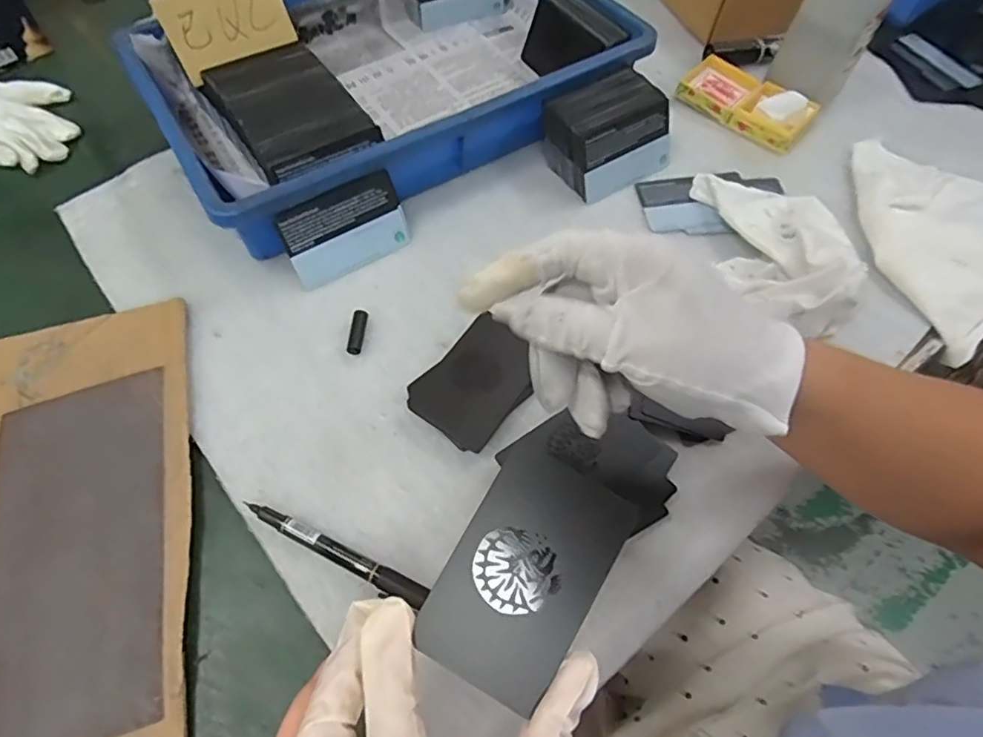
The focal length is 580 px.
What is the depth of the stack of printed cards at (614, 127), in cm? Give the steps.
Edge pixels: (547, 164), (669, 104)
Actual size ≈ 10.7 cm
Apparent size = √((669 - 547)² + (164 - 104)²) = 136 px
Depth = focal length · actual size / apparent size = 580 · 10.7 / 136 = 45.6 cm
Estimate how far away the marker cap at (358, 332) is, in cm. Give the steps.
Edge pixels: (362, 309), (352, 355)
Actual size ≈ 3.1 cm
Apparent size = √((362 - 352)² + (355 - 309)²) = 47 px
Depth = focal length · actual size / apparent size = 580 · 3.1 / 47 = 38.3 cm
